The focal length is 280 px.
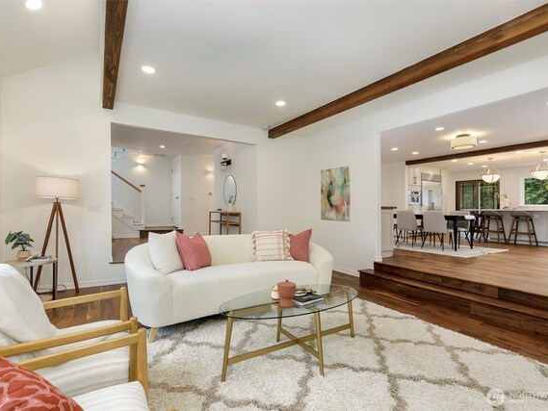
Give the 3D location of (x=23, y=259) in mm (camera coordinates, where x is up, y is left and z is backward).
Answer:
(-607, 2821, -3103)

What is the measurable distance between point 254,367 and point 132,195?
752cm

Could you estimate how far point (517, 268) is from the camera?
427cm

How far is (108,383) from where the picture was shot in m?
1.31

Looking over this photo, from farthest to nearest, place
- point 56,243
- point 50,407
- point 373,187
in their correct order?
point 373,187
point 56,243
point 50,407

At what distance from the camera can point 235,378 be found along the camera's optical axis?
1.90 metres

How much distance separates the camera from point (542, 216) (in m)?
7.00

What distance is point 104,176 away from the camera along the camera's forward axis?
13.5ft

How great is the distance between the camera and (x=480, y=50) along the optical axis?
101 inches

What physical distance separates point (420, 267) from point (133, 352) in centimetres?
399

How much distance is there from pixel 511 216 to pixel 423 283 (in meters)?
5.37

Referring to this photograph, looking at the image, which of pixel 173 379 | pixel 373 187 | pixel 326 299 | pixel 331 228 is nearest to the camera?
pixel 173 379

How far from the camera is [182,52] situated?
9.49 feet

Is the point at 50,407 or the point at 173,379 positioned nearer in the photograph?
the point at 50,407

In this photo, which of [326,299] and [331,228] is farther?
[331,228]

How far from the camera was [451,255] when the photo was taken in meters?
5.17

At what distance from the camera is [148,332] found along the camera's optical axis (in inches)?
101

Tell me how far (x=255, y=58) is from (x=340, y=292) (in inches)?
98.5

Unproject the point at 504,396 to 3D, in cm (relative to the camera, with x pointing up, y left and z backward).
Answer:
(-117, -141, -177)

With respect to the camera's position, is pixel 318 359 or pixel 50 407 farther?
pixel 318 359

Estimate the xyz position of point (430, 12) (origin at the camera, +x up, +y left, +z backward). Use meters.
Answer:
(1.54, -1.24, -2.29)

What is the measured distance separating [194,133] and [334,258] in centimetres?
344

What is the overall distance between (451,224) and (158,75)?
6.33 m
